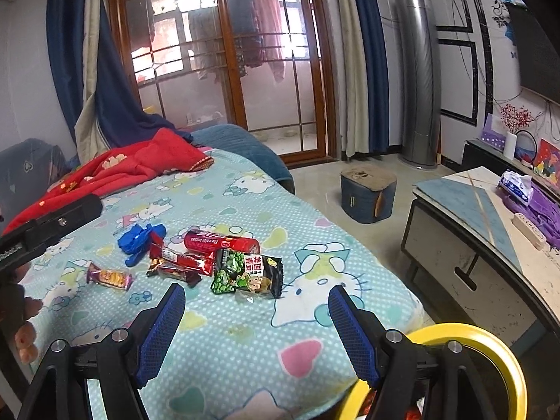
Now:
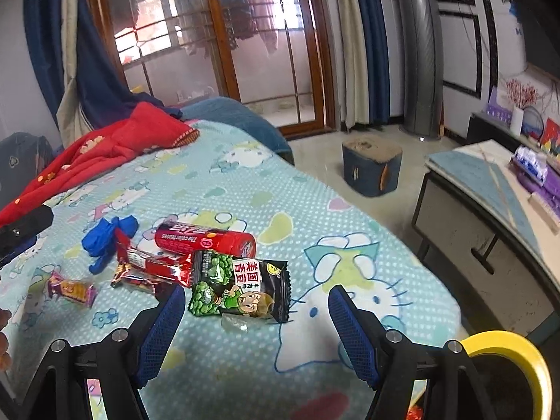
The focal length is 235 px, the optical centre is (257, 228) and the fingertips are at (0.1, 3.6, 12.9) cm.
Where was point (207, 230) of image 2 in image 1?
[226, 236]
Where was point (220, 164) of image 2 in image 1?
[232, 189]
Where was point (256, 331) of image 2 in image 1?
[259, 303]
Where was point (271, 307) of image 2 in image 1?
[270, 286]
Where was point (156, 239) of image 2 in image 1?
[185, 242]
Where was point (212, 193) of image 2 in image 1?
[226, 211]
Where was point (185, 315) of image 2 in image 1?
[207, 294]
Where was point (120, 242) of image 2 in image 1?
[155, 243]
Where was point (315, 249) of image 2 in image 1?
[302, 251]
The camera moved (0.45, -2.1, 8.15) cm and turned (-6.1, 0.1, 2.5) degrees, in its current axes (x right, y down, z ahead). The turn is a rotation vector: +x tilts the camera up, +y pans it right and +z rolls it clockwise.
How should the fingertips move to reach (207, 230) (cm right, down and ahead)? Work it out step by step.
Same point in image 1: (226, 236)
Lens distortion: small
Without the rotation = (226, 236) rotated by (6.1, -0.1, -2.5) degrees = (225, 212)
Parallax in x = 225 - 207 = 18 px
Pixels from centre = 225 - 257 = -32 px
Depth = (focal length * move right - pixels from centre * move ahead) / parallax = (235 * 0.45 - (-32) * 8.15) / 18 = (105.75 - (-260.8)) / 18 = 366.55 / 18 = 20.4 cm
Right of the camera = (x - centre x) * depth / focal length = (207 - 257) * 20.4 / 235 = -4.3 cm
Down from the camera = (y - centre y) * depth / focal length = (230 - 228) * 20.4 / 235 = 0.2 cm
From the fingertips = (right, down, depth) - fingertips = (-4.3, 0.2, 20.4) - (0.1, 3.6, 12.9) = (-4.4, -3.4, 7.5) cm
Would closing now pinch that exact spot? no
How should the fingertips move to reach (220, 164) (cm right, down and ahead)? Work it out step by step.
Same point in image 1: (232, 189)
Lens distortion: small
Without the rotation = (232, 189) rotated by (6.1, -0.1, -2.5) degrees = (229, 164)
Parallax in x = 229 - 220 = 9 px, too small to triangulate
Depth by eye: about 35.4 cm
Right of the camera: about -5.7 cm
Down from the camera: about -10.0 cm
From the fingertips = (right, down, depth) - fingertips = (-5.7, -10.0, 35.4) - (0.1, 3.6, 12.9) = (-5.8, -13.6, 22.5) cm
Would closing now pinch that exact spot? no
